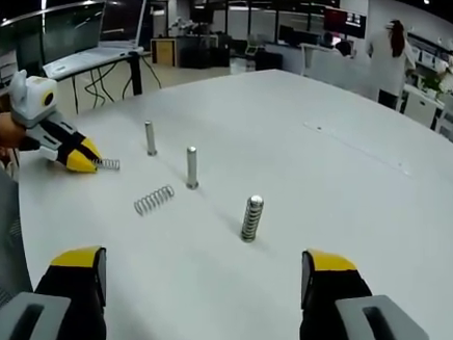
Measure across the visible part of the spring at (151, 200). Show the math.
Real size ~ 5.6 cm
Edges: (136, 209), (173, 189)
Apparent size = sqrt((173 - 136)**2 + (209 - 189)**2) = 42 px
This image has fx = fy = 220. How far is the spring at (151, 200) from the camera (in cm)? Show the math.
Depth = focal length * real size / apparent size = 220 * 5.6 / 42 = 29.3 cm
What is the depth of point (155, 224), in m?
0.243
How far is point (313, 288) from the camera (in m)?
0.062
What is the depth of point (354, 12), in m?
2.017
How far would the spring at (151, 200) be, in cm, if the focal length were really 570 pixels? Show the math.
Depth = focal length * real size / apparent size = 570 * 5.6 / 42 = 76.0 cm
